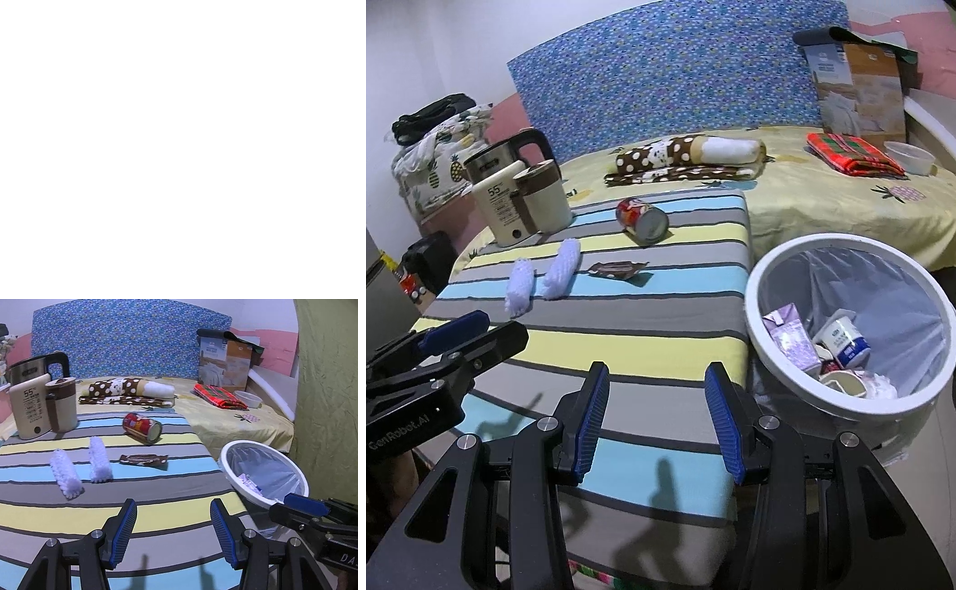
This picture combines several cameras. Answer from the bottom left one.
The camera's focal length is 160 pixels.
Input: The glossy brown wrapper @ (x=144, y=459) nearer to the lens than the striped cloth @ (x=166, y=512)? Return JSON.
Output: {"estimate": false}
Input: The point at (x=40, y=473) from the glossy brown wrapper @ (x=144, y=459), distance in mm? Return JSON.
Output: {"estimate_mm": 213}
Input: Tell which is farther away: the red metal can @ (x=142, y=427) or the point at (x=221, y=364). Return JSON.
Output: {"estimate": "point at (x=221, y=364)"}
Input: Which is more close to camera, the point at (x=215, y=536) or the point at (x=277, y=529)? Return JSON.
Output: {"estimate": "point at (x=215, y=536)"}
